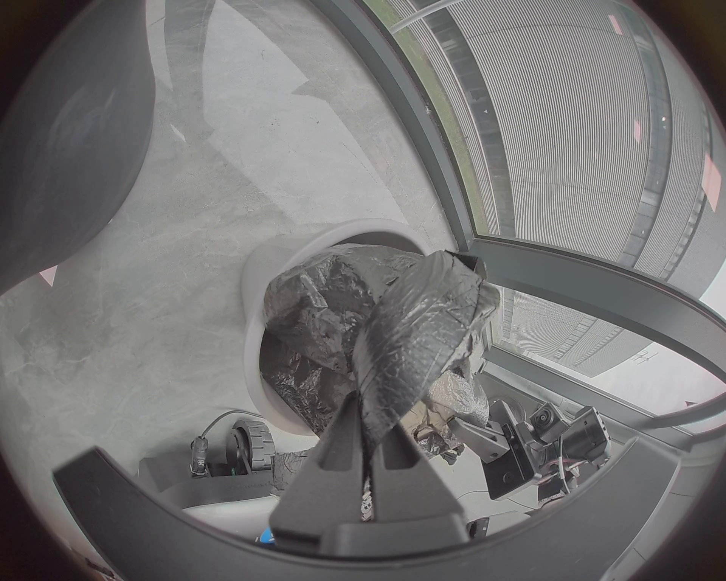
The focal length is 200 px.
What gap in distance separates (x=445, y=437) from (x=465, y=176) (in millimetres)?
663

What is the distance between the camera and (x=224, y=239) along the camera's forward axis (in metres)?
0.26

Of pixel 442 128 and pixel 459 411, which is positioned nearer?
pixel 459 411

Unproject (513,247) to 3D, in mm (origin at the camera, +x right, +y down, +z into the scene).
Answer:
(548, -159, 597)

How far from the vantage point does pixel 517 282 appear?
21.49 inches

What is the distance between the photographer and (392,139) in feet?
1.31

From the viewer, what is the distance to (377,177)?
0.41 metres

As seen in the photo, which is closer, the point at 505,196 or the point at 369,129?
the point at 369,129

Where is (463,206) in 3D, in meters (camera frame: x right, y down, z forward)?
(0.344, -0.289, 0.594)

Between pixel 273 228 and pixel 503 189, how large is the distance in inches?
24.46

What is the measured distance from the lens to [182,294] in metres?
0.24

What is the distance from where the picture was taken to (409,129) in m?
0.41

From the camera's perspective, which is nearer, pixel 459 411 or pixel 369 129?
pixel 459 411

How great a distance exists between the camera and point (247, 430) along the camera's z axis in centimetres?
30.9

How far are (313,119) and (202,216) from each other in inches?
10.17

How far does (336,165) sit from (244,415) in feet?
1.87

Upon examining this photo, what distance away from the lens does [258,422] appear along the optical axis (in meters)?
0.35

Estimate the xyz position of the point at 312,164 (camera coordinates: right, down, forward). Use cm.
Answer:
(-9.2, -23.1, 31.4)

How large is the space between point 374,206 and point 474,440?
1.466 ft

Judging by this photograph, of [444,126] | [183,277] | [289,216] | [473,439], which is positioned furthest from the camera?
[444,126]

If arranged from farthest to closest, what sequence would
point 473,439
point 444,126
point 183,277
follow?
point 444,126
point 183,277
point 473,439

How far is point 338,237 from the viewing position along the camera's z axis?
0.13 metres

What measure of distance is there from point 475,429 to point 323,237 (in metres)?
0.20
